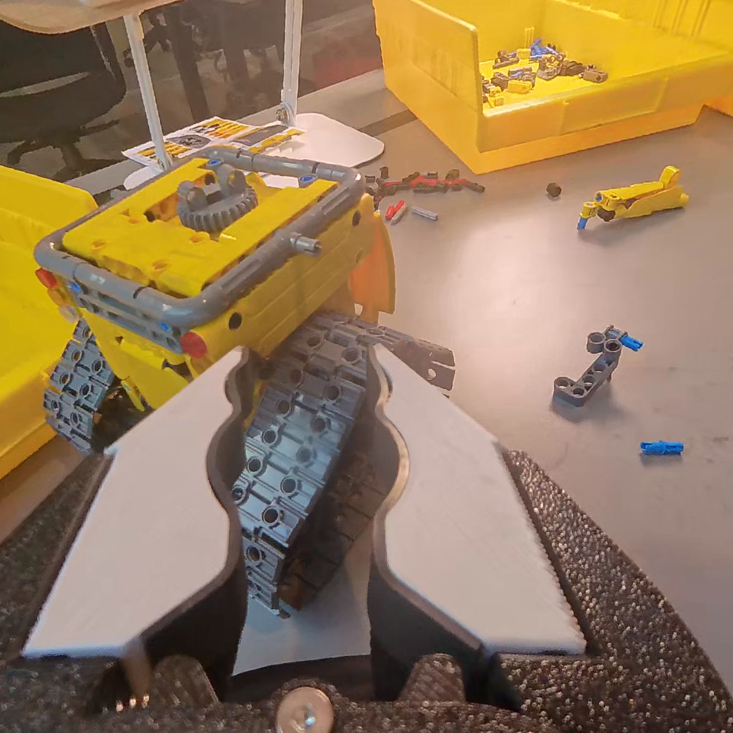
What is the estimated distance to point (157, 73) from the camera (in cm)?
337.1

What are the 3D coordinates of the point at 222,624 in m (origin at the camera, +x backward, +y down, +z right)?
(-0.067, 0.037, -0.021)

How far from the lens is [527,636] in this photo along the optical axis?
64 mm

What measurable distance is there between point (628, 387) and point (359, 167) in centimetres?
31.4

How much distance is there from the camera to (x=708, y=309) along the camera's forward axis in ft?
0.95

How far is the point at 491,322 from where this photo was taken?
0.30 metres

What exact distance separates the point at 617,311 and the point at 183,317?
0.25 metres

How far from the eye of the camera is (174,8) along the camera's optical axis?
1668 millimetres

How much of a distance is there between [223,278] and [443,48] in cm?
35.9

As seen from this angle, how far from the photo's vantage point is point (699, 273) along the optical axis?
0.31 m

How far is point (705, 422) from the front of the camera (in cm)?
23.5

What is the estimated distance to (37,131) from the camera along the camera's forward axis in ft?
5.44

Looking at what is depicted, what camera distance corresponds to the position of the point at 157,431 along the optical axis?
95 mm

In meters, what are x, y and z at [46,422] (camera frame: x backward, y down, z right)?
(-0.221, 0.027, -0.153)

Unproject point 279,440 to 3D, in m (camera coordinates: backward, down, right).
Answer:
(-0.170, 0.027, -0.032)
